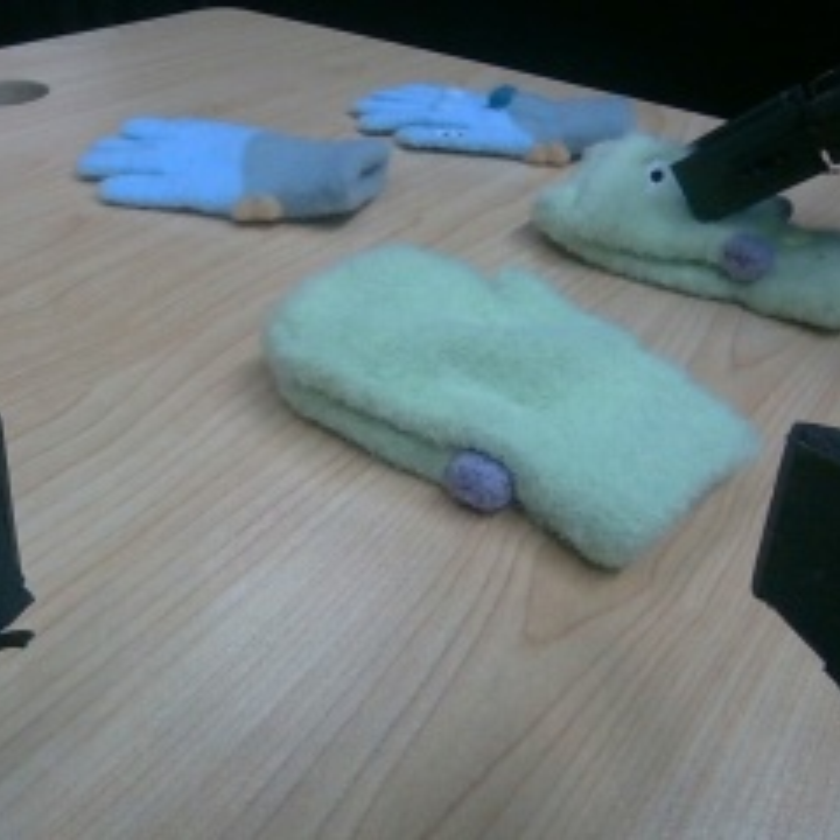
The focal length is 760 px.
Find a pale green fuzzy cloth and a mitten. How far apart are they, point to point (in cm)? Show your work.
Pale green fuzzy cloth: pixel (435, 358), depth: about 18.4 cm
Mitten: pixel (246, 173), depth: about 30.3 cm
Offset in the image plane: about 10.1 cm
Depth offset = 30.3 - 18.4 = 11.9 cm
Total distance = sqrt(offset in the image plane^2 + depth offset^2) = sqrt(10.1^2 + 11.9^2) = 15.6 cm
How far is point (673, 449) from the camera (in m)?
0.171
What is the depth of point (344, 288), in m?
0.201
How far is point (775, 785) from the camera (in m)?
0.129
